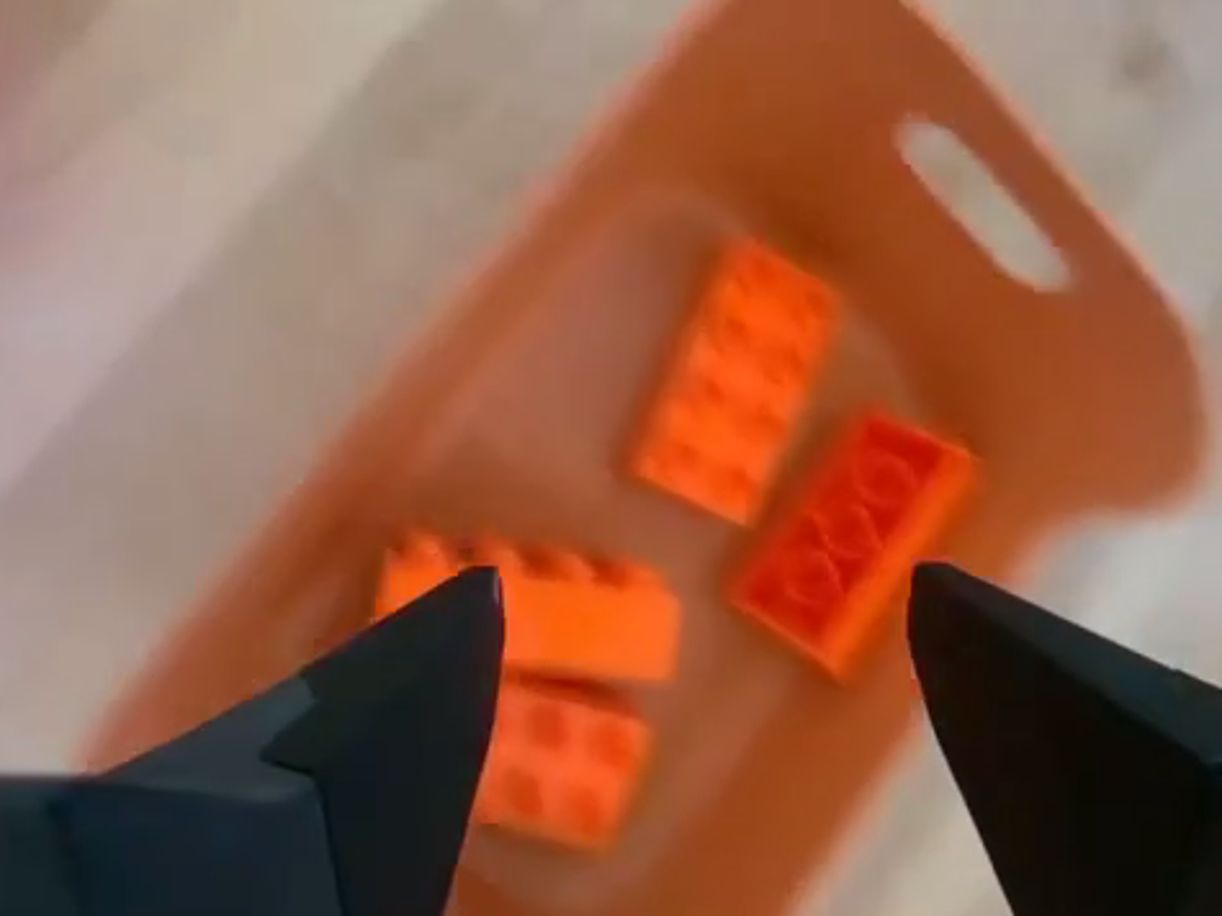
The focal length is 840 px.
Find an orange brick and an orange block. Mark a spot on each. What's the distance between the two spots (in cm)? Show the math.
Orange brick: at (567, 742), depth ≈ 18.4 cm
Orange block: at (729, 407), depth ≈ 19.1 cm
Gap in the image plane ≈ 8.3 cm
Depth gap = 19.1 - 18.4 = 0.7 cm
Total distance = sqrt(gap in the image plane^2 + depth gap^2) = sqrt(8.3^2 + 0.7^2) = 8.3 cm
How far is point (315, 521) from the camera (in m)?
0.190
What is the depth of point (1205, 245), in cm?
26.1
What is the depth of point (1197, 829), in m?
0.059
